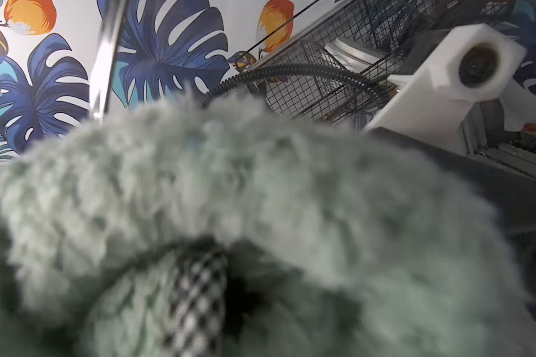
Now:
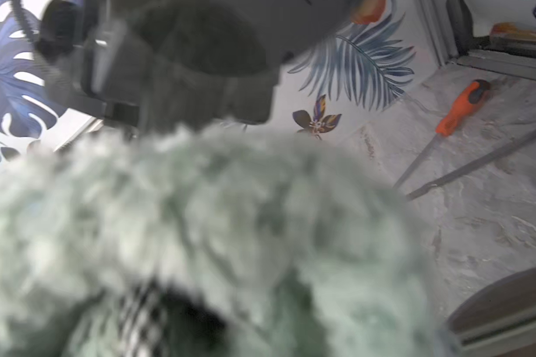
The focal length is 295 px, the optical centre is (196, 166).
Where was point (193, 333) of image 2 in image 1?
moved
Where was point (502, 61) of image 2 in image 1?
[533, 163]
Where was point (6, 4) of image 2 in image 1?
[57, 52]
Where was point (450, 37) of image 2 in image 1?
[480, 126]
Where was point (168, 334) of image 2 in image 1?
moved
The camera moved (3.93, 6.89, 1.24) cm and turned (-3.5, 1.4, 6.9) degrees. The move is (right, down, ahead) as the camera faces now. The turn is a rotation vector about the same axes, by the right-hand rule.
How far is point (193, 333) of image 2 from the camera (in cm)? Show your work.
Same point in image 1: it moved, so can't triangulate
Depth by eye ≈ 6.6 cm
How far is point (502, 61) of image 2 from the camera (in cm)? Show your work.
Same point in image 1: (533, 163)
Lens distortion: small, but non-square pixels can throw off triangulation
Depth by eye ≈ 54.9 cm
